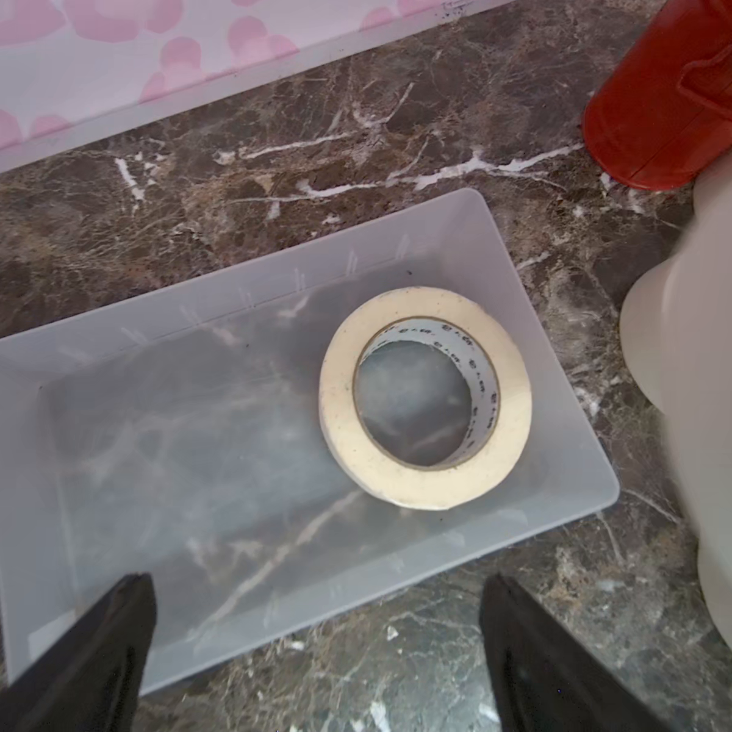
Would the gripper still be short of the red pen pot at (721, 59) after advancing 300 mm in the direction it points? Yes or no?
No
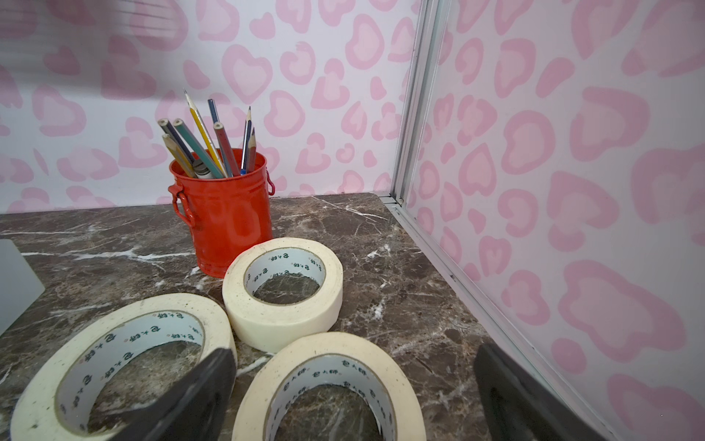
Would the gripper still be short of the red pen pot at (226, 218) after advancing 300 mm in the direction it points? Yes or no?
No
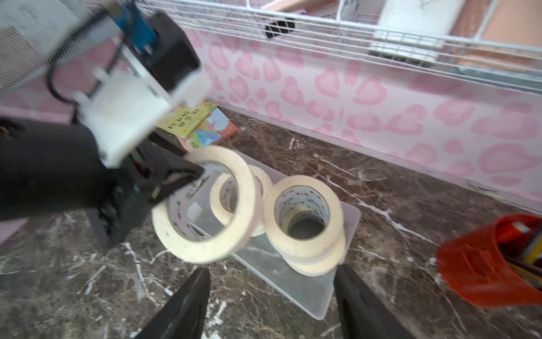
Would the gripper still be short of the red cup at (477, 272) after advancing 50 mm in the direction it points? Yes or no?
Yes
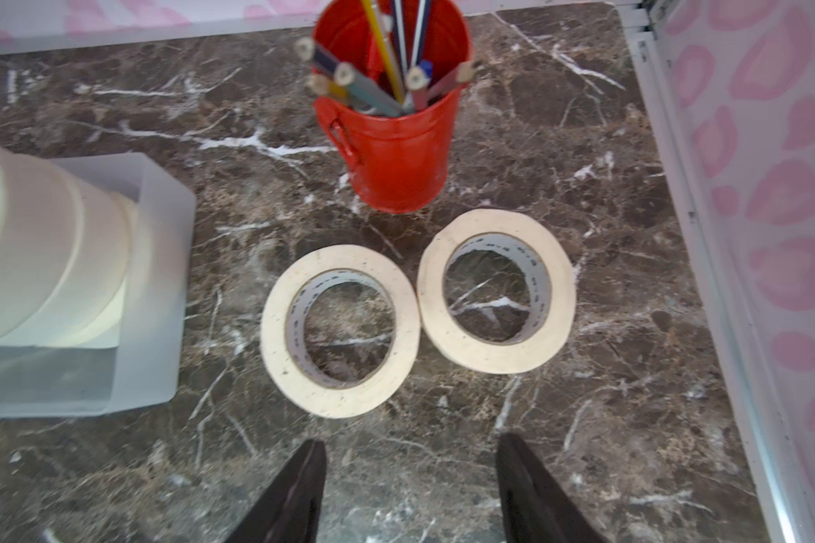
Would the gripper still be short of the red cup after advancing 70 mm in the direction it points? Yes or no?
Yes
